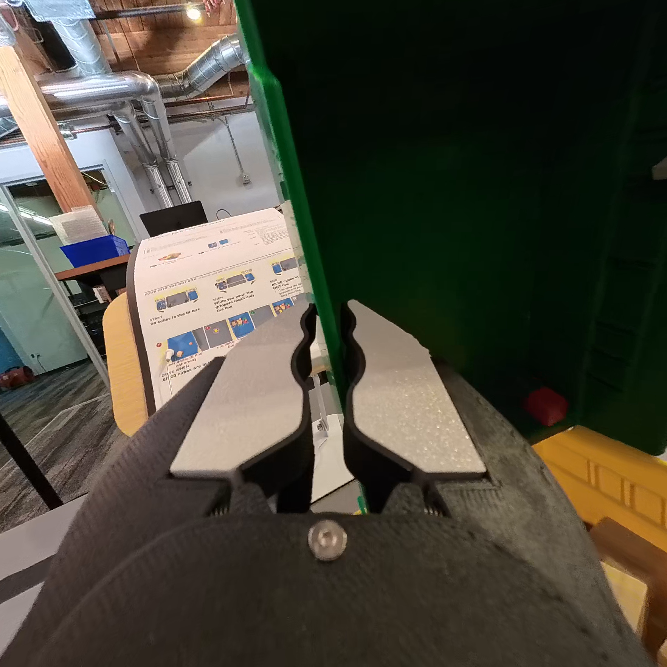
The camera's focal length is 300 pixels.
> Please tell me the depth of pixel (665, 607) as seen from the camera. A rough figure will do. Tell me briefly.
Around 21 centimetres.
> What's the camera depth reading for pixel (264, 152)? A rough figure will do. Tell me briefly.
Maybe 434 centimetres.
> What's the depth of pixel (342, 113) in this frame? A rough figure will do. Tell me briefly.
Roughly 16 centimetres.
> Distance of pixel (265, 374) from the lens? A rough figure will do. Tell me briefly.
Approximately 9 centimetres.
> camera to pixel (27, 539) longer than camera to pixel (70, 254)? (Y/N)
N
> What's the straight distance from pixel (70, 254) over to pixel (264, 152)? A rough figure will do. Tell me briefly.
Approximately 376 centimetres.
